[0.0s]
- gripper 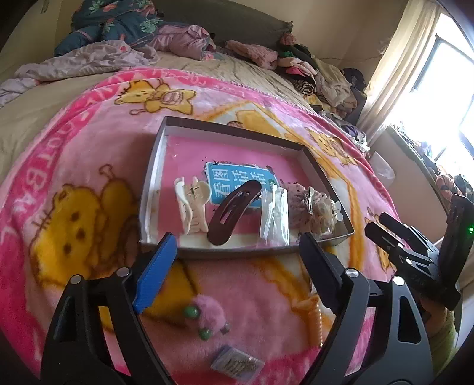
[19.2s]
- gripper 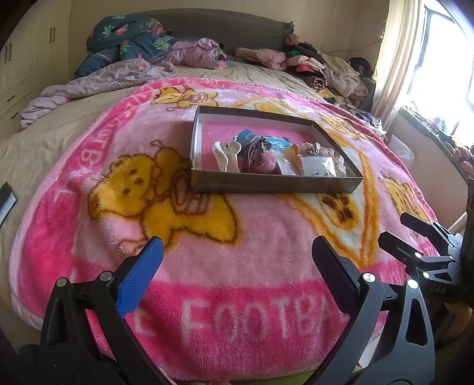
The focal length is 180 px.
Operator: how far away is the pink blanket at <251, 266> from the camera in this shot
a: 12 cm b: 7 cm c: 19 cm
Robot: c
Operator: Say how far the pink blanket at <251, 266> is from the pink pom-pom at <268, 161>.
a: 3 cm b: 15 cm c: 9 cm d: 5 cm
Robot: b
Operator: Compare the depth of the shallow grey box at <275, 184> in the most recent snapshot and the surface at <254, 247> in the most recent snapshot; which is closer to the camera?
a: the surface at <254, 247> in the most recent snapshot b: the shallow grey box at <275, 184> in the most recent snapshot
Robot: a
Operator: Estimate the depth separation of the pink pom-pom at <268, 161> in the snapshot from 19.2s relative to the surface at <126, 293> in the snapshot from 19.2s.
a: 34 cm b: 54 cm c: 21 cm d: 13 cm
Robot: c
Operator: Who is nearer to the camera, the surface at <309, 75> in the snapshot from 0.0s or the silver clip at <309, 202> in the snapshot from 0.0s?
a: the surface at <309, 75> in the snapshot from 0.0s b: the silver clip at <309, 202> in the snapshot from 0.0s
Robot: b
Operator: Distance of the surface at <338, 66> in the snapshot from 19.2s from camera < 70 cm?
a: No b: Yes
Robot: a
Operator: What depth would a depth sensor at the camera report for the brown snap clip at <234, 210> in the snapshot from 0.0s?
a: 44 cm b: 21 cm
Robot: b
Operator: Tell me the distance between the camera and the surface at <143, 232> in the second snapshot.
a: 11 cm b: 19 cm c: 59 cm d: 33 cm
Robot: b
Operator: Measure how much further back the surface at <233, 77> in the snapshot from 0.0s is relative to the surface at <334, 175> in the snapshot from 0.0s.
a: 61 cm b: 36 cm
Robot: b
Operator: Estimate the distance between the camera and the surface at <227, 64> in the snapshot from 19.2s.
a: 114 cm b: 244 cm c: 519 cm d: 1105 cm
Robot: a
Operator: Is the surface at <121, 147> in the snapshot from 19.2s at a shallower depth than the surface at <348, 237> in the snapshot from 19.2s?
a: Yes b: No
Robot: b
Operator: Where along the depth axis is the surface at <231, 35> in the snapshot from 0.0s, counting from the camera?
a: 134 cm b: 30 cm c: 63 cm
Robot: a
